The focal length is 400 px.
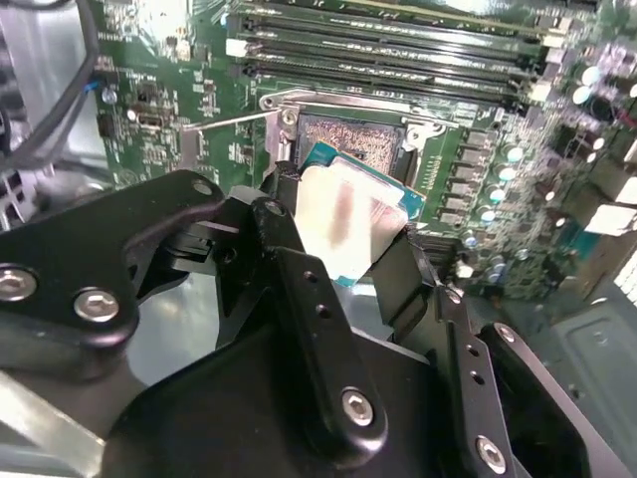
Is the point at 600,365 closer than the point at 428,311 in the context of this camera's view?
No

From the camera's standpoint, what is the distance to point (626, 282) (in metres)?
0.219

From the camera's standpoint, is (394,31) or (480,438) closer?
(480,438)

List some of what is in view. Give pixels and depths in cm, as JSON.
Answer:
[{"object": "silver-topped square cpu", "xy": [348, 204], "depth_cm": 14.0}]

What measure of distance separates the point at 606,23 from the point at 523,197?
3.77 inches

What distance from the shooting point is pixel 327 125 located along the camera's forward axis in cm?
21.6

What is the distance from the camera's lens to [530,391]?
96mm

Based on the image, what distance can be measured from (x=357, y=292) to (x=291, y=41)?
0.551 feet

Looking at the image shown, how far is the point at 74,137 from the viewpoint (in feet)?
0.807

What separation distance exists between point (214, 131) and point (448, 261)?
0.556 ft

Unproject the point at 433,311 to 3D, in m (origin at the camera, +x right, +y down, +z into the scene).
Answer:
(0.033, 0.021, 0.111)

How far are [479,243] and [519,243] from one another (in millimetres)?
27

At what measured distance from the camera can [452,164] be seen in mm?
231

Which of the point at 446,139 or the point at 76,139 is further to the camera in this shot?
the point at 76,139

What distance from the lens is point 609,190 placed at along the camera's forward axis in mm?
213

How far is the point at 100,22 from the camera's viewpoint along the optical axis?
19.6cm

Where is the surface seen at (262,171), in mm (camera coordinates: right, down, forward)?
(-33, -39, 239)

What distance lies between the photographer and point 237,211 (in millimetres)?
112
